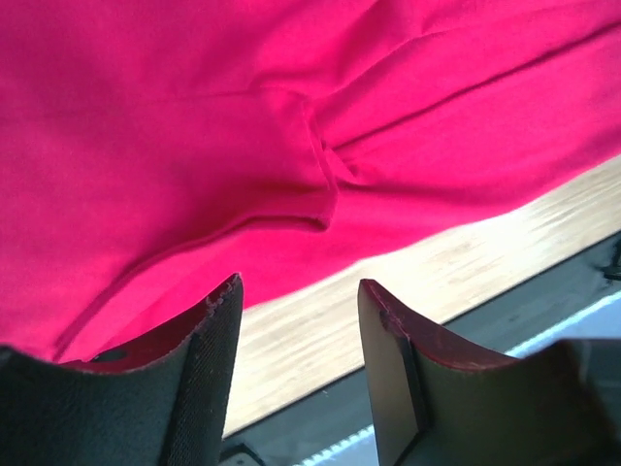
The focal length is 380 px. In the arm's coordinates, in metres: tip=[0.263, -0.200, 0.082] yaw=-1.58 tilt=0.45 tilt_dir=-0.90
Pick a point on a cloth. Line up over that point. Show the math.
Cloth: at (190, 143)
Where the gripper would land: (263, 211)
Gap right in the picture ≈ -0.029 m
Gap up in the picture ≈ 0.038 m
Picture right, in the arm's axes = (cos(yaw), sin(yaw)) = (cos(-1.58), sin(-1.58)) = (-0.009, -1.000)
Picture up, in the arm's axes = (-sin(yaw), cos(yaw)) = (1.000, -0.009)
Move = gap right × picture right + gap up × picture up = -0.029 × (-0.009, -1.000) + 0.038 × (1.000, -0.009) = (0.038, 0.029) m
New position = tip + move = (0.263, -0.200) + (0.038, 0.029) = (0.301, -0.171) m
Length of the move = √(0.038² + 0.029²) = 0.048 m
Already lined up (within 0.02 m)? 0.048 ≥ 0.02, so no
